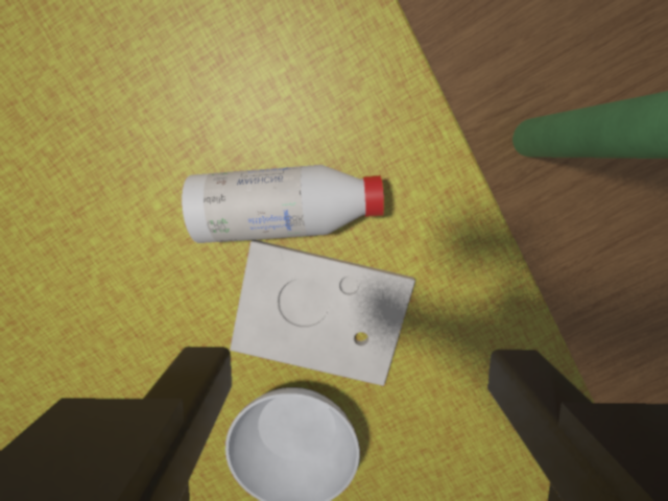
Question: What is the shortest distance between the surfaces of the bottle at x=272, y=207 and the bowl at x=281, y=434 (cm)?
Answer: Approximately 12.5 cm

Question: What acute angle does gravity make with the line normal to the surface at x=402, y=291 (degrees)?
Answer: Approximately 0 deg

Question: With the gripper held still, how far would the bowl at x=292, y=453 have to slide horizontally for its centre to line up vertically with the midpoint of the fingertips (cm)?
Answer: Approximately 18.8 cm

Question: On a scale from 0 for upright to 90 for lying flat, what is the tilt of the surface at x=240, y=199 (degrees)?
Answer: Approximately 74 deg

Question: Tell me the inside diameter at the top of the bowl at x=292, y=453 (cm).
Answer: Approximately 10.6 cm

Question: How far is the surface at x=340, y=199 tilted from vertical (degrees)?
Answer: Approximately 65 deg

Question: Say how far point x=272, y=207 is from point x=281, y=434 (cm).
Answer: Approximately 21.8 cm

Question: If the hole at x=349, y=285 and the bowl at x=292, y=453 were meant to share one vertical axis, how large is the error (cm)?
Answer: Approximately 14.3 cm

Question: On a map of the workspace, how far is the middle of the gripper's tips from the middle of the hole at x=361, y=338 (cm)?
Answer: Approximately 9.3 cm

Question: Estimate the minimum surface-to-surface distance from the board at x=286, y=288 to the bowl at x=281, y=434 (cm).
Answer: Approximately 1.8 cm

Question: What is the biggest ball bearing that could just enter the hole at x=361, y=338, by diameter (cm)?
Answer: Approximately 1.3 cm

